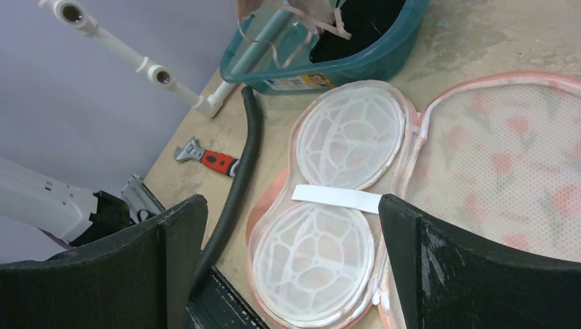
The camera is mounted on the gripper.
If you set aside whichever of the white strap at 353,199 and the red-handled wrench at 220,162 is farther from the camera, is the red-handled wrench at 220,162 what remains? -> No
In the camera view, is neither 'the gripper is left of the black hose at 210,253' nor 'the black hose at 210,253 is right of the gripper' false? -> No
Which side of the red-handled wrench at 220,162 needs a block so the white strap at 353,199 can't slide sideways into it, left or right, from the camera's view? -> Right
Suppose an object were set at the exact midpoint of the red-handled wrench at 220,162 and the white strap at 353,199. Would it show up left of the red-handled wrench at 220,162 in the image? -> No
